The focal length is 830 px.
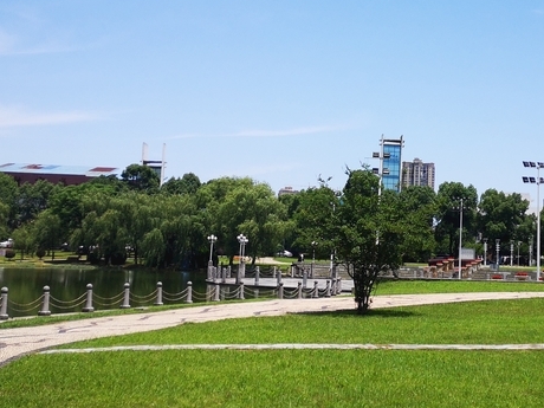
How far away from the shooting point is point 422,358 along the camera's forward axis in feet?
51.2

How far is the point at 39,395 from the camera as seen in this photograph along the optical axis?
12079 mm

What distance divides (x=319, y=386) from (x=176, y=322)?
1300 cm

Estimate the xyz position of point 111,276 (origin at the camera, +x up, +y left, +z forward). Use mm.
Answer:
(-5769, 12839, 71909)

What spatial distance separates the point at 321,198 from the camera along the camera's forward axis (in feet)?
92.3

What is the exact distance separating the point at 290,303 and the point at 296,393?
22.9 metres

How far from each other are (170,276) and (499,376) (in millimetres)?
63465

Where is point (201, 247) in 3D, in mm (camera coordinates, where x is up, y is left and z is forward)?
(-4047, 6437, 81875)

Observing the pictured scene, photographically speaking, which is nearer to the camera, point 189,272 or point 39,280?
point 39,280

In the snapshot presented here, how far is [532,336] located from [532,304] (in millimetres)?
13424

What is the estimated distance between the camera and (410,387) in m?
12.3

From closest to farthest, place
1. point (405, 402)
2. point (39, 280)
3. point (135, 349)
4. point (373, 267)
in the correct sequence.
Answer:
1. point (405, 402)
2. point (135, 349)
3. point (373, 267)
4. point (39, 280)

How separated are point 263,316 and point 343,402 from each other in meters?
15.8

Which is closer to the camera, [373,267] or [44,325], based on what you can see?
[44,325]

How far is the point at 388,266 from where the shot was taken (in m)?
28.7

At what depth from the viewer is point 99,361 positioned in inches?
607

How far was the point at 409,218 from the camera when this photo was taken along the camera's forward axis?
2820cm

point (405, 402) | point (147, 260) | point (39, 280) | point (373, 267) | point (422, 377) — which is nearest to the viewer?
point (405, 402)

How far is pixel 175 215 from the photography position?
79.7 meters

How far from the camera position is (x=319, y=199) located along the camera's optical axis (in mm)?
28098

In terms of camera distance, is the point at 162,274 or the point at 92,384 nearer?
the point at 92,384

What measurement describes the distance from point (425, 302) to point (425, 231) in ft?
23.5

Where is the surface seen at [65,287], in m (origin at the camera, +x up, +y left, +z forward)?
(-5.55, 13.71, 60.00)
